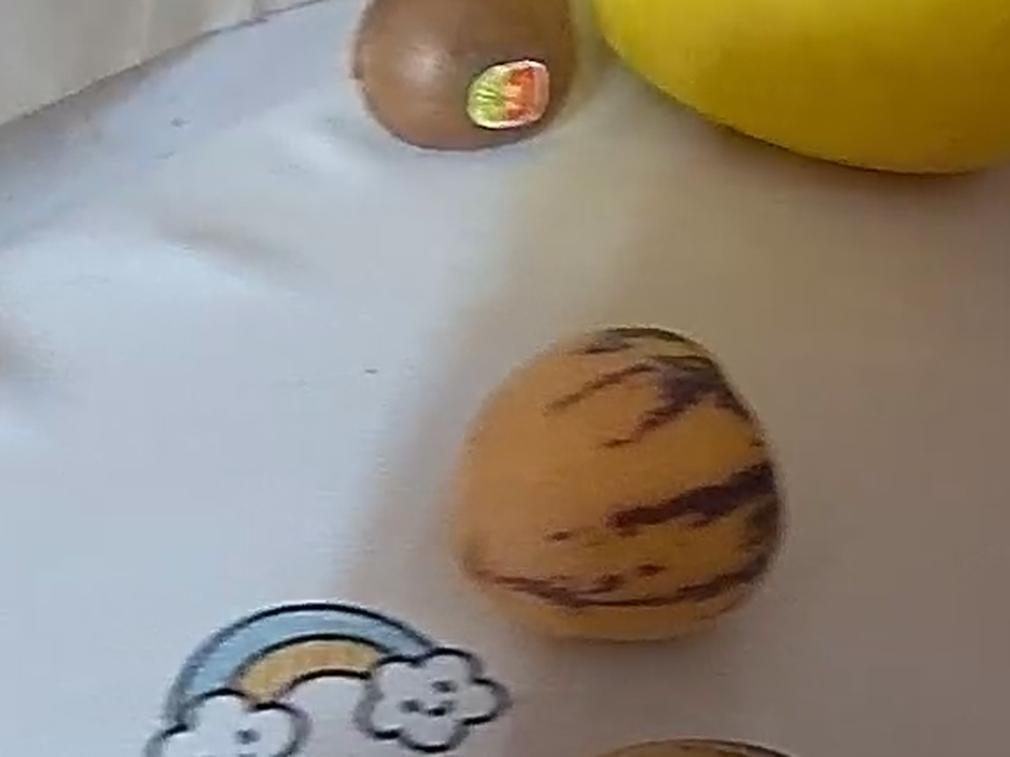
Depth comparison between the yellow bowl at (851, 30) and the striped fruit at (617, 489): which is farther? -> The yellow bowl.
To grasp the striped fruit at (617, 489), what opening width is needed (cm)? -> 5.1 cm.
